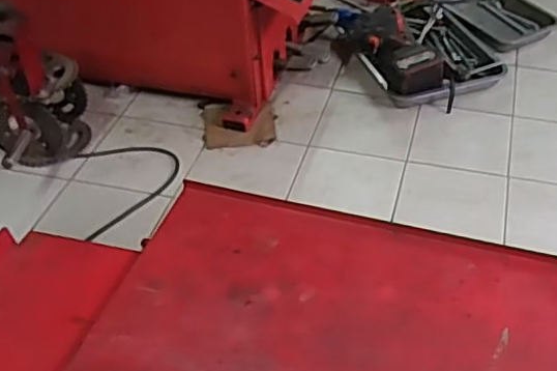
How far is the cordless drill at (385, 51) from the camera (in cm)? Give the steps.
Endpoints: (339, 18), (442, 81)
Real size ≈ 26.8 cm
Size in the image = √((442 - 339)² + (81 - 18)²) = 121 px
Focal length ≈ 640 px
Depth = focal length · real size / size in the image = 640 · 26.8 / 121 = 141.8 cm
